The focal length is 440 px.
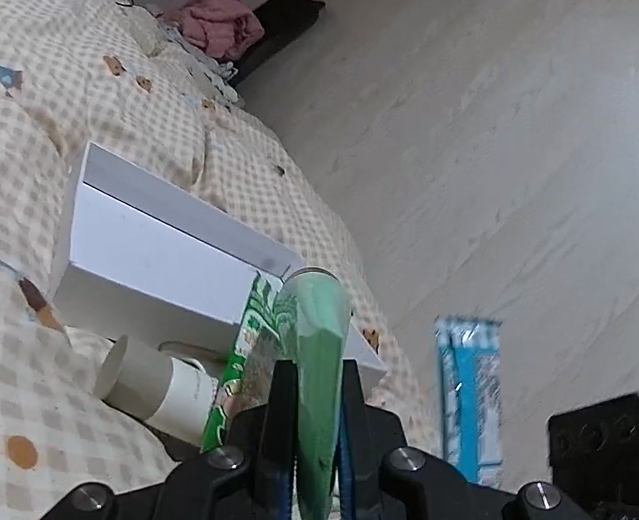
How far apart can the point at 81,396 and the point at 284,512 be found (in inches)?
4.30

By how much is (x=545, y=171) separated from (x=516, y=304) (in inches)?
11.11

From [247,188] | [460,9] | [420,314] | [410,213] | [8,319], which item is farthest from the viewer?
[460,9]

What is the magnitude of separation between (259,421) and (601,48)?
1105 mm

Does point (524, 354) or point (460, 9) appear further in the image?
point (460, 9)

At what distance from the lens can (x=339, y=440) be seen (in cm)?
8.8

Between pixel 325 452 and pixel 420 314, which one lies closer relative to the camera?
pixel 325 452

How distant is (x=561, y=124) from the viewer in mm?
806

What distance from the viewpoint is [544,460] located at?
0.613 meters

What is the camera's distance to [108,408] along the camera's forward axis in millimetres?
154

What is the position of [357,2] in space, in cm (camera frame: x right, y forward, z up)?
(14.7, 145.1, 96.3)

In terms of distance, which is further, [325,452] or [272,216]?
[272,216]

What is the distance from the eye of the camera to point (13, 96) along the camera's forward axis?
27.2 cm

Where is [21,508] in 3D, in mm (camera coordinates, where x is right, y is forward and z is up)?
(-77, 82, -64)

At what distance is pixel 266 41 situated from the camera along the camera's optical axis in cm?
155.7

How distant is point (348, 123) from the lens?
121.5 centimetres

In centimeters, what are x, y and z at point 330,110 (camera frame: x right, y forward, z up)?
(3.5, 129.1, 45.5)

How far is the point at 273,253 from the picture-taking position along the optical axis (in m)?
0.478

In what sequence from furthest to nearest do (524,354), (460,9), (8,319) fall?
(460,9) > (524,354) > (8,319)

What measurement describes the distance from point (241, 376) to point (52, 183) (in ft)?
0.721

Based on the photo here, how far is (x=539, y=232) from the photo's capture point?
76.7 cm

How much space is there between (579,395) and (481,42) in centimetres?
89.9

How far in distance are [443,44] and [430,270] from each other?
2.208ft
